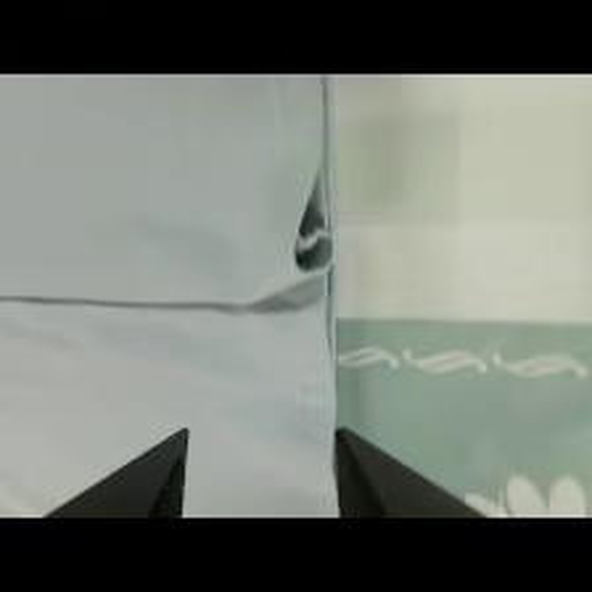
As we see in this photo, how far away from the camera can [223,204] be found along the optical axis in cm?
27.4

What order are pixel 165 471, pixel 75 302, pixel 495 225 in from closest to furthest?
pixel 165 471
pixel 495 225
pixel 75 302

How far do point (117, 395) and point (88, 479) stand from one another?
3.53 inches

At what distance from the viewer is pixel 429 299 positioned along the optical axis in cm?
25.9

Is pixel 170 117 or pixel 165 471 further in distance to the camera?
pixel 170 117

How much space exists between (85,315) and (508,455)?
0.232 meters

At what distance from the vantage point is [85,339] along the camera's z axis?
0.352 metres

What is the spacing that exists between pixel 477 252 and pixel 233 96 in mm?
117

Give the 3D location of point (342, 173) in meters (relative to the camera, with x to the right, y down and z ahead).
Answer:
(0.035, -0.063, 0.246)

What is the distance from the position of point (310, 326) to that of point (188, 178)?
8.9 cm

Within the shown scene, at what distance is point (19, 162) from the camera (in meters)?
0.307

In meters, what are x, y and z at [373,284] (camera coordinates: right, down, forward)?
(0.051, -0.020, 0.265)

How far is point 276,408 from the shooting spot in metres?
0.321

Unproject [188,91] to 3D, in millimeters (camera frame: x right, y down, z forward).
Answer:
(-28, -99, 253)

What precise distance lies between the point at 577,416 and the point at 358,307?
103 millimetres

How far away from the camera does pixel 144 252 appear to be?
30.5 centimetres

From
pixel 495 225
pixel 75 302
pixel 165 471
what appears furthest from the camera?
pixel 75 302

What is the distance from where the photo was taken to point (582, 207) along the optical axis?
21.8cm

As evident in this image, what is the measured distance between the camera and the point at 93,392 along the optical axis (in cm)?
37.1

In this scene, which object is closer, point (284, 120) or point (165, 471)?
point (165, 471)

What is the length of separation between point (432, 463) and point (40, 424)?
0.256m

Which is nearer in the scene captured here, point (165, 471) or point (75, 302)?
point (165, 471)

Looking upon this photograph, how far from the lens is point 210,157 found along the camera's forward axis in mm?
265
